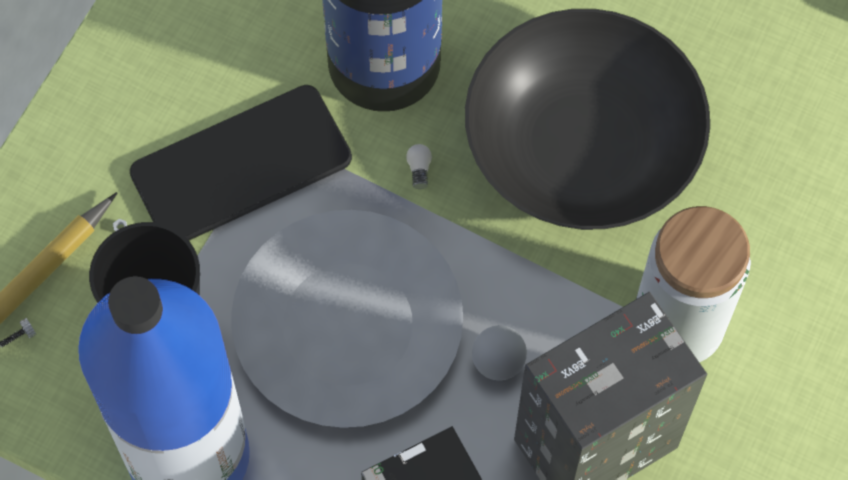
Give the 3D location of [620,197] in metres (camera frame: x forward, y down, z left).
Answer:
(1.559, -0.032, -0.148)

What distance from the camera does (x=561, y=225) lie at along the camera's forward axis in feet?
4.952

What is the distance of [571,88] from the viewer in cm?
159.8

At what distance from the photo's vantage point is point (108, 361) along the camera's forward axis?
124.1 centimetres

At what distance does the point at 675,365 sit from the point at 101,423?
1.410ft

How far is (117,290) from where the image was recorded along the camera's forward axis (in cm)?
120.5

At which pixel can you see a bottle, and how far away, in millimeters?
[164, 383], 1245 millimeters

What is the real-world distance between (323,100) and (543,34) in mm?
176

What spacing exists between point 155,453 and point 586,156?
432 mm

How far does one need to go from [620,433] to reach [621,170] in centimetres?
29.2

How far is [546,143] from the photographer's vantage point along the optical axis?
5.187 ft

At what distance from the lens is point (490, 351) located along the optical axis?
4.858 ft

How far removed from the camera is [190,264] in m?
1.456

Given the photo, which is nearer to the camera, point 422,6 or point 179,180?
point 422,6

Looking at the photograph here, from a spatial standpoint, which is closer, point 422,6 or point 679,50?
point 422,6

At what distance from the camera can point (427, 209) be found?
5.132ft

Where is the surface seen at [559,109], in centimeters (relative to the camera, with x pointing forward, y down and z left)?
(159.2, -10.0, -10.4)

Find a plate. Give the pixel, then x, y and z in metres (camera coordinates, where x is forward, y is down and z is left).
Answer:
(347, 318), at (1.526, 0.058, 0.056)
